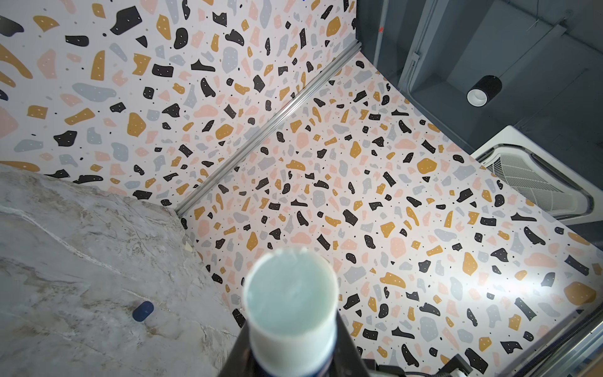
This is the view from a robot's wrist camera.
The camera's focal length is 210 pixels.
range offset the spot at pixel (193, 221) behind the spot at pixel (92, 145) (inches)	13.2
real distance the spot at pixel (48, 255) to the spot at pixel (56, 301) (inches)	3.2
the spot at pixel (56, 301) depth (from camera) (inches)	12.6
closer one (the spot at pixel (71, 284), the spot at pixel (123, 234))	spot at pixel (71, 284)
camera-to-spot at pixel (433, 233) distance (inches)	27.3
